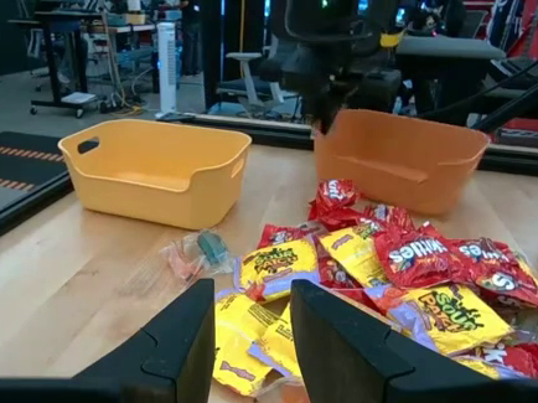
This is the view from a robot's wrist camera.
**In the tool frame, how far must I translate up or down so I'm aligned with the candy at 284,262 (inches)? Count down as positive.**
3.6

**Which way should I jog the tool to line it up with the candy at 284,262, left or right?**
right

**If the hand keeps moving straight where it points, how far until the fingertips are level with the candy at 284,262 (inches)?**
8.6

